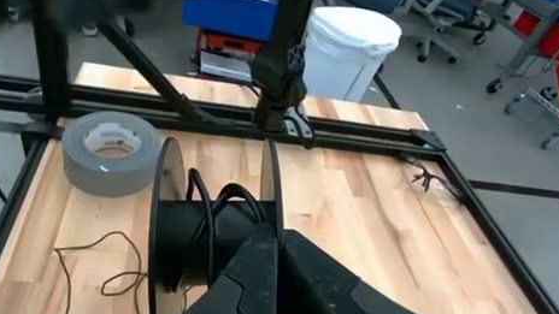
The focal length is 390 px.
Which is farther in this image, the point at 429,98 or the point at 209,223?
the point at 429,98

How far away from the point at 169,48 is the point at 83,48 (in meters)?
0.511

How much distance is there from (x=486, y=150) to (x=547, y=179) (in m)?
0.388

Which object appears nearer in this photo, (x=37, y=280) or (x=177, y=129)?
(x=37, y=280)

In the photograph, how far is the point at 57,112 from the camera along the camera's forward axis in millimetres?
603

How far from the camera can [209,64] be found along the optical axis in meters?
2.193

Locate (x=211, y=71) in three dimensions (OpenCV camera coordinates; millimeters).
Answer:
(-384, -475, 2166)

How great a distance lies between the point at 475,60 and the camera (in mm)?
3870

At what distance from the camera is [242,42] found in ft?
7.119

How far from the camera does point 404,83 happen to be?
10.121 ft

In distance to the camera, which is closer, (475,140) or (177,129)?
(177,129)

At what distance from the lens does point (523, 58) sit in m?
3.267

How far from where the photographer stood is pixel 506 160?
102.51 inches

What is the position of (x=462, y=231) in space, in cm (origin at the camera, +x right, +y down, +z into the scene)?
(30.5, 12.7, 68.1)

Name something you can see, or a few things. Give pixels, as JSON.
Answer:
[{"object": "wide grey tape roll", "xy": [111, 149]}]

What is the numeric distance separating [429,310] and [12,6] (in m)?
0.563

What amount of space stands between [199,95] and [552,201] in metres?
2.396

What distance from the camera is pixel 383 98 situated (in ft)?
9.231
